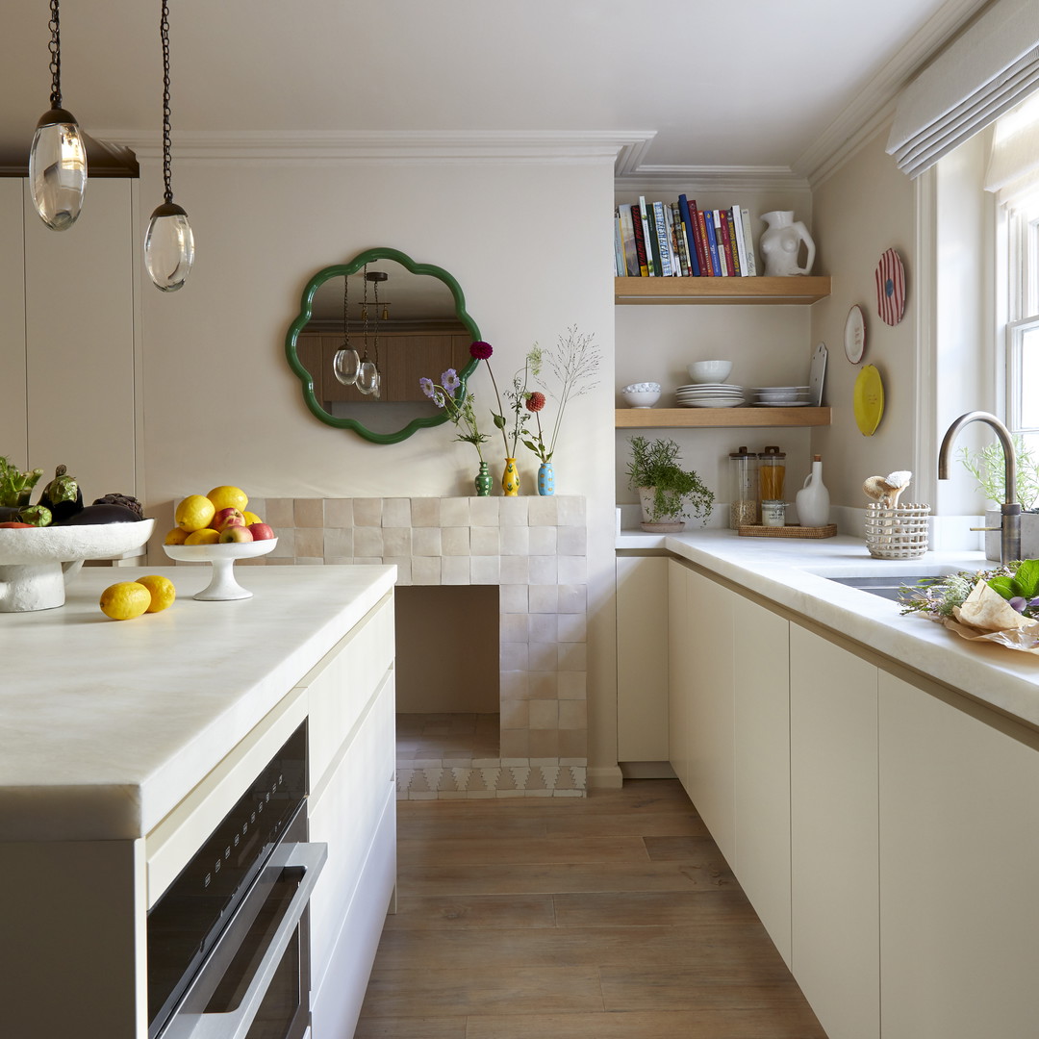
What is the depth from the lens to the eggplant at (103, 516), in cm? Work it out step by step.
Edge pixels: (54, 523), (141, 519)
Real size across the line of sight ≈ 14.7 cm
Apparent size = √((141 − 54)² + (523 − 519)²) = 87 px
Focal length ≈ 860 px
Distance = focal length × real size ÷ apparent size = 860 × 14.7 ÷ 87 = 145.3 cm
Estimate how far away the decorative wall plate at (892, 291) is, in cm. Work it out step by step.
Edge pixels: (888, 248), (893, 326)
Real size across the line of sight ≈ 26.2 cm
Apparent size = √((893 − 888)² + (326 − 248)²) = 78 px
Distance = focal length × real size ÷ apparent size = 860 × 26.2 ÷ 78 = 288.9 cm
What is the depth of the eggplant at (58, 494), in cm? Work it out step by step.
Edge pixels: (55, 470), (83, 509)
Real size across the line of sight ≈ 8.2 cm
Apparent size = √((83 − 55)² + (509 − 470)²) = 48 px
Distance = focal length × real size ÷ apparent size = 860 × 8.2 ÷ 48 = 146.9 cm
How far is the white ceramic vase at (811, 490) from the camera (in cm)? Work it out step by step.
Edge pixels: (815, 454), (815, 527)
Real size across the line of sight ≈ 27.2 cm
Apparent size = 527 − 454 = 73 px
Distance = focal length × real size ÷ apparent size = 860 × 27.2 ÷ 73 = 320.4 cm
